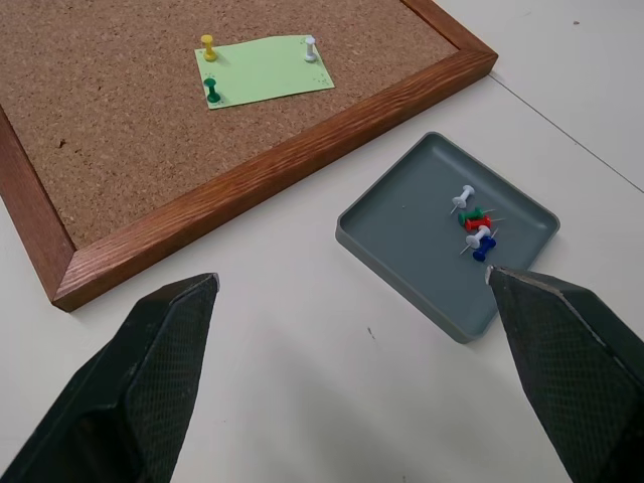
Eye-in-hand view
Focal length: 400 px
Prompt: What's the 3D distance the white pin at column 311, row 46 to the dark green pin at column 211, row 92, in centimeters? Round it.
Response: 7 cm.

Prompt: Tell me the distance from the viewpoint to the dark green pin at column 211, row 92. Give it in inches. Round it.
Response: 9 in.

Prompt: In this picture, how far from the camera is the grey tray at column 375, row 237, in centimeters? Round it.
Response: 21 cm.

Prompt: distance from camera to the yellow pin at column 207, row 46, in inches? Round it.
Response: 9 in.

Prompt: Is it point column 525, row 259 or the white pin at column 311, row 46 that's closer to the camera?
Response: Point column 525, row 259.

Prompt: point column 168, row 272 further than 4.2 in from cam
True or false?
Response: True.

